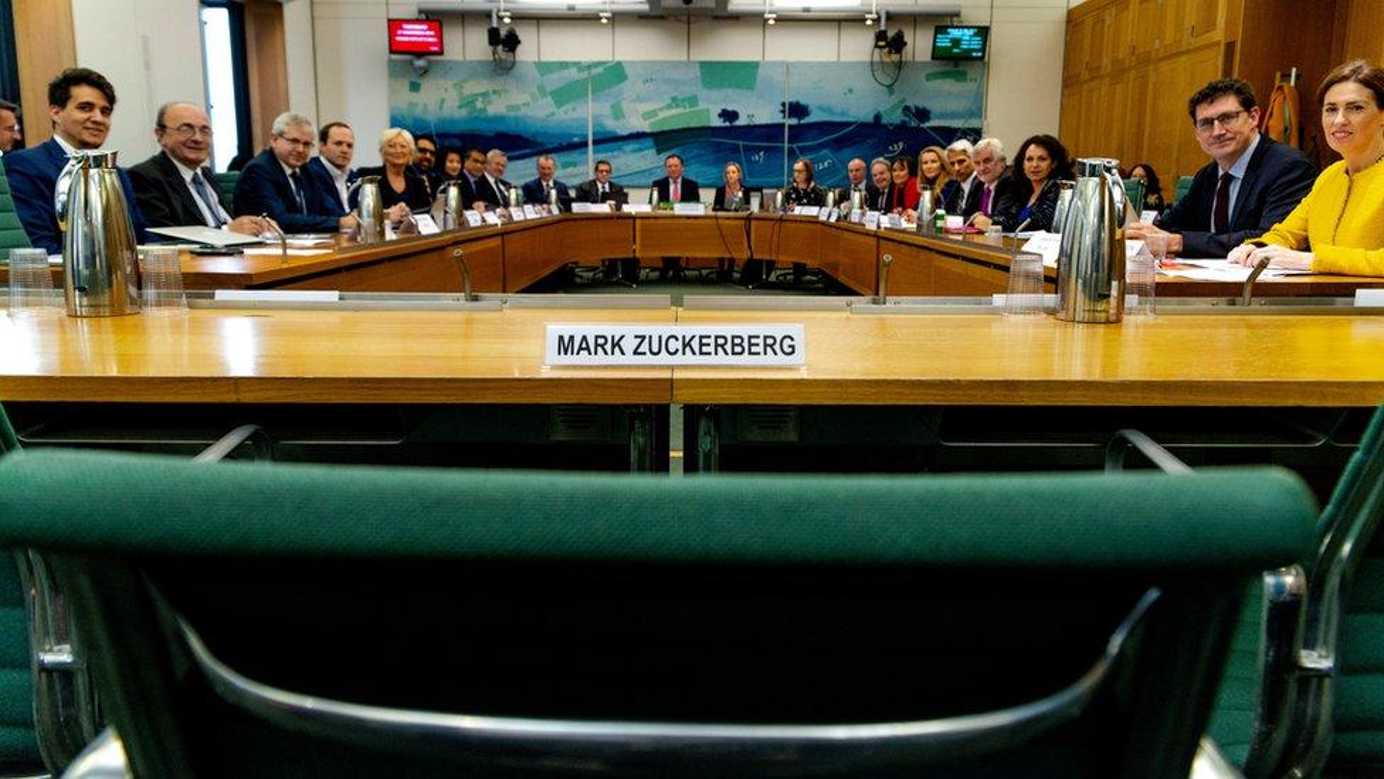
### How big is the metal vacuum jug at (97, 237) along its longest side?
0.3 m.

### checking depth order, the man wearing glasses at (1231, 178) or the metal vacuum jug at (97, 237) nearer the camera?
The metal vacuum jug.

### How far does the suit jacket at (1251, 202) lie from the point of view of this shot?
4.0 m.

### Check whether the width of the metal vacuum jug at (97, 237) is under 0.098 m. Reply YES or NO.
NO.

